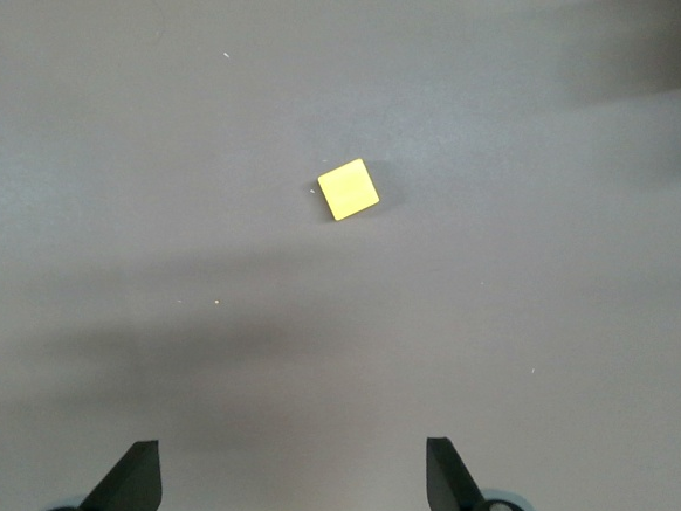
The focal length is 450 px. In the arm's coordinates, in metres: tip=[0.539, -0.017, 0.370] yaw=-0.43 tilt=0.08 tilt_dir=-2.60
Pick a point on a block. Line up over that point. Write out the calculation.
Block: pixel (348, 188)
Where the gripper would land: (325, 276)
Gap right in the image ≈ 0.025 m
Gap up in the image ≈ 0.098 m
Image right, in the arm's axes = (cos(yaw), sin(yaw)) = (cos(-0.43), sin(-0.43)) = (0.909, -0.417)
Image up, in the arm's axes = (-sin(yaw), cos(yaw)) = (0.417, 0.909)
Move = gap right × image right + gap up × image up = 0.025 × (0.909, -0.417) + 0.098 × (0.417, 0.909) = (0.064, 0.079) m
Goal = tip + move = (0.539, -0.017) + (0.064, 0.079) = (0.603, 0.062) m
Distance to move = √(0.064² + 0.079²) = 0.102 m
Lined up before the move (within 0.02 m)? 0.102 ≥ 0.02, so no
